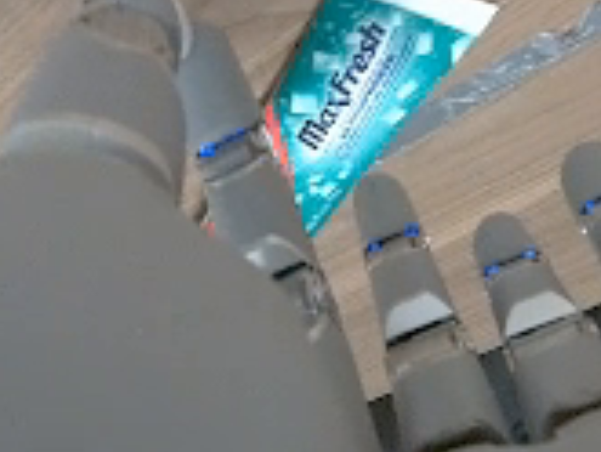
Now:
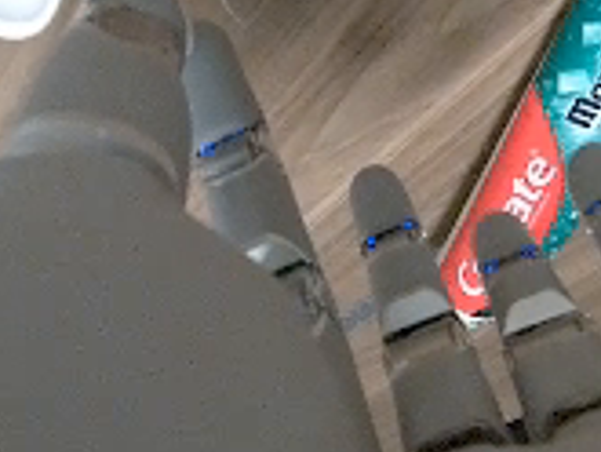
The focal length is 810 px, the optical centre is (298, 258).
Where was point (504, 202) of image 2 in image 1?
hidden
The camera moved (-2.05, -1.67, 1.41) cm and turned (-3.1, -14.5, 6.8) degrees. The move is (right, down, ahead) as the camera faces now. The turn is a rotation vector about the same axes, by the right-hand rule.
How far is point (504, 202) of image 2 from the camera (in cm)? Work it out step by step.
Match in image 1: hidden, so can't triangulate
Estimated depth ≈ 28.5 cm
